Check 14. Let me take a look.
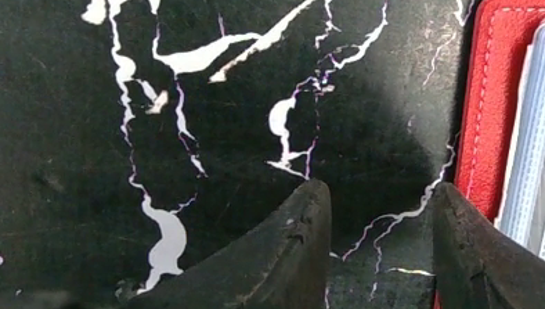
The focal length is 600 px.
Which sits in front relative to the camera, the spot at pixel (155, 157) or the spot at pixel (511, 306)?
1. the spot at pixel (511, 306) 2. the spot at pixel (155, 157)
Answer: 1. the spot at pixel (511, 306)
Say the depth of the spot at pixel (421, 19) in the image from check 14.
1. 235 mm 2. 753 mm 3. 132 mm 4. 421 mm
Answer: 3. 132 mm
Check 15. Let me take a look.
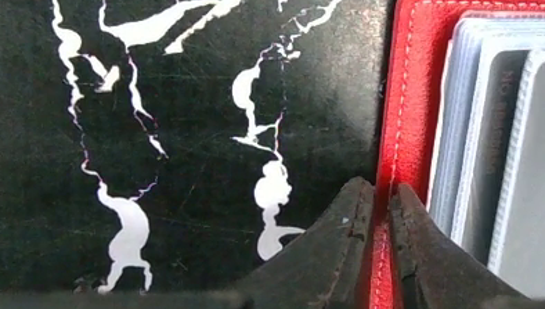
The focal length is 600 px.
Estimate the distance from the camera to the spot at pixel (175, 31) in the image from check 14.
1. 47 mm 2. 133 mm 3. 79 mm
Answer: 2. 133 mm
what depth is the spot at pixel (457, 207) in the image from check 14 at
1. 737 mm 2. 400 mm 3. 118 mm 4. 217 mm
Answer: 3. 118 mm
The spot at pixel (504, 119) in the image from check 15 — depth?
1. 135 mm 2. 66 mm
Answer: 1. 135 mm
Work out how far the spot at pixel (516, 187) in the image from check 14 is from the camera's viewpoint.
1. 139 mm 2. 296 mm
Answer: 1. 139 mm
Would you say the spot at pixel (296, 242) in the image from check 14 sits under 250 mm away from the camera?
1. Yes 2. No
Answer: 1. Yes
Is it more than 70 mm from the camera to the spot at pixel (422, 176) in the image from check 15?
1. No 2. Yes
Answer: 2. Yes
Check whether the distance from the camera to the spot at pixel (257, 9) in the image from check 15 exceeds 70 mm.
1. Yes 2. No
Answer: 1. Yes
